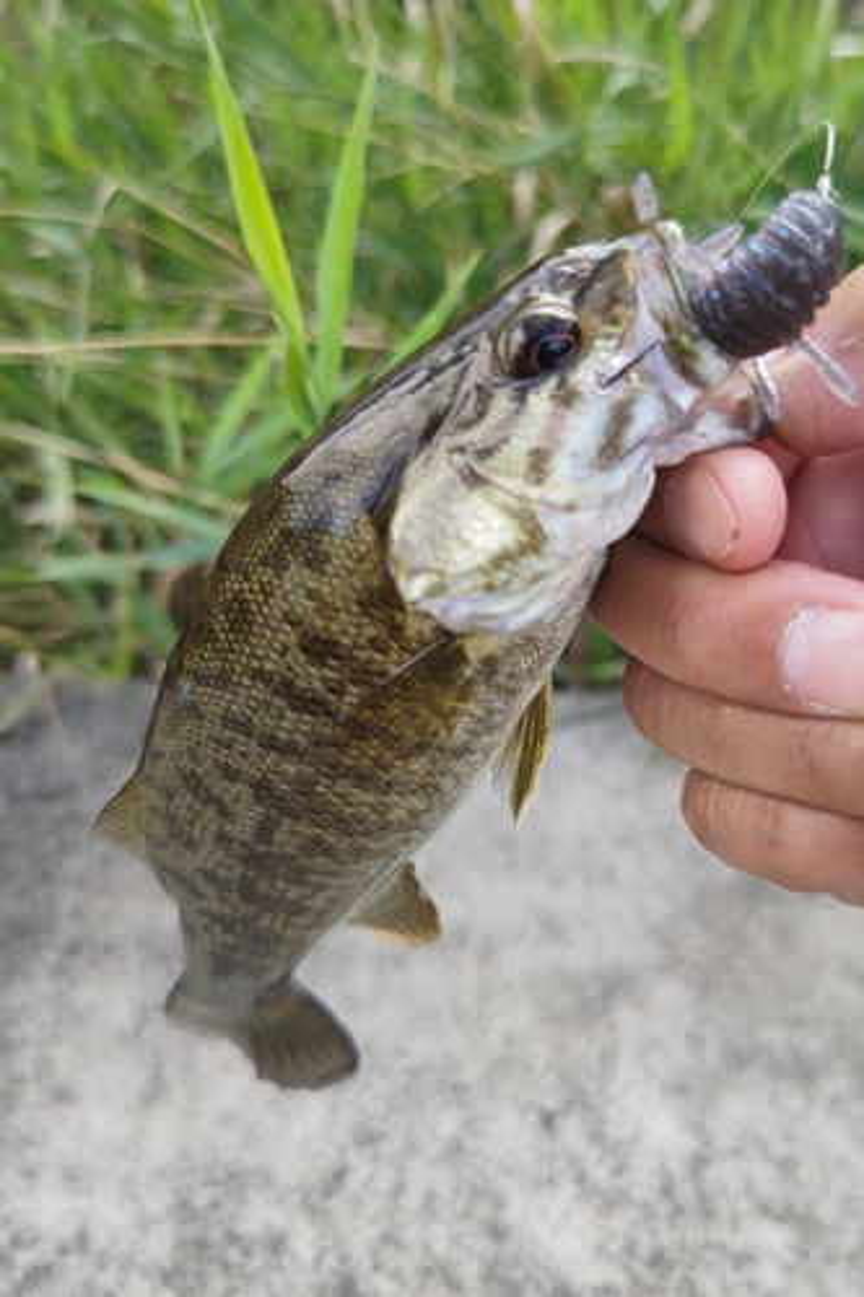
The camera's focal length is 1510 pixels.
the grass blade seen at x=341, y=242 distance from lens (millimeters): 376
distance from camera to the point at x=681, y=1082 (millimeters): 457
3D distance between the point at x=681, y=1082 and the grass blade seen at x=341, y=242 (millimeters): 266
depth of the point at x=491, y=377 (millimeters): 312
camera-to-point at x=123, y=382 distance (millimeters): 524
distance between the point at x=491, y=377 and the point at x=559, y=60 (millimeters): 198
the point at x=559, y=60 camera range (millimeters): 464
